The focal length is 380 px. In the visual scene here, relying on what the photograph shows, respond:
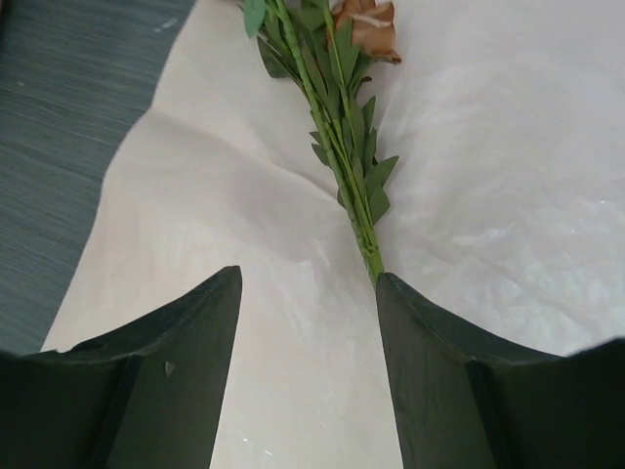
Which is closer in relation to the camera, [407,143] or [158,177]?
[407,143]

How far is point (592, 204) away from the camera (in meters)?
0.237

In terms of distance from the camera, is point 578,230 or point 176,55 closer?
point 578,230

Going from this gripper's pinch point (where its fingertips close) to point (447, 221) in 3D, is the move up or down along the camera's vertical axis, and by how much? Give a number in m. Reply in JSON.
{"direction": "up", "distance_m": 0.027}

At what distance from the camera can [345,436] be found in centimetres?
26.8

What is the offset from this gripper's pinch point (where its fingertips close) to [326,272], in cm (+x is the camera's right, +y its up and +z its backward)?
(1.2, -0.9, -12.6)

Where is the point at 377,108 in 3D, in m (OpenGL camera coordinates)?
(0.046, 0.090, -0.274)

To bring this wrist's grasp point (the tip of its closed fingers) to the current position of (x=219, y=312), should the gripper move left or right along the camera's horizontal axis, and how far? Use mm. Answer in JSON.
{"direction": "left", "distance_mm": 26}

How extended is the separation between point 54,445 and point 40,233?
366 millimetres

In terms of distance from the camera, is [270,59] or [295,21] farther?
[270,59]

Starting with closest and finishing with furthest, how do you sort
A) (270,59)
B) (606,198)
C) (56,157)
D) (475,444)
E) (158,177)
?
(475,444)
(606,198)
(270,59)
(158,177)
(56,157)

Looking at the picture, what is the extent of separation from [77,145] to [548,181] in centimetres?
37.6

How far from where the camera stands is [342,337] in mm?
271

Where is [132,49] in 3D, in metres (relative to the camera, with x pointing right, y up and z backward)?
(-0.158, 0.160, -0.328)

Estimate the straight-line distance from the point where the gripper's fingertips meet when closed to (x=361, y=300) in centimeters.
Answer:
12.8

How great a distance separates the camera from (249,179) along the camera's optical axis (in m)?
0.294

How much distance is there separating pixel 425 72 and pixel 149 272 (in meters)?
0.261

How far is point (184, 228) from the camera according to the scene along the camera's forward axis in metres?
0.306

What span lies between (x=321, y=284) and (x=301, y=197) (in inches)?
2.58

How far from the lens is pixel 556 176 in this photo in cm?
24.3

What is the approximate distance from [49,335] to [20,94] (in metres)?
0.226

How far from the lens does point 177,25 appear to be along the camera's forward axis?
31.9 cm

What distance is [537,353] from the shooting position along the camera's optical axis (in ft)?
0.240

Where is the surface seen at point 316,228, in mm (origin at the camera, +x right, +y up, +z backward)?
(2, 4, -279)

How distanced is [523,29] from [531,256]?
0.152 metres

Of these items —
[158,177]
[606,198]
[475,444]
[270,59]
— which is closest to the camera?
[475,444]

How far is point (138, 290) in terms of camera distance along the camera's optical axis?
31.5cm
